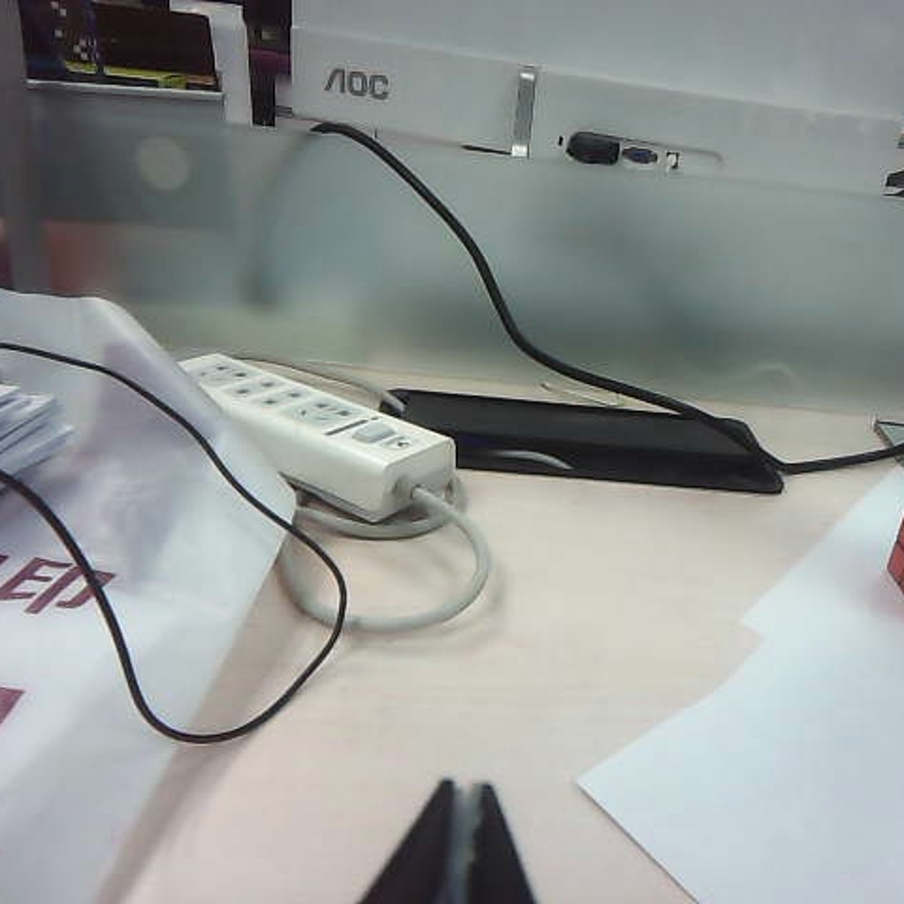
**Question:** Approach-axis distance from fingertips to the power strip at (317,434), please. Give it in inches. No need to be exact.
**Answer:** 13in.

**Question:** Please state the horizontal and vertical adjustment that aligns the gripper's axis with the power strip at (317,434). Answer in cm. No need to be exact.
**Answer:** The gripper should go 11cm left and 13cm down.

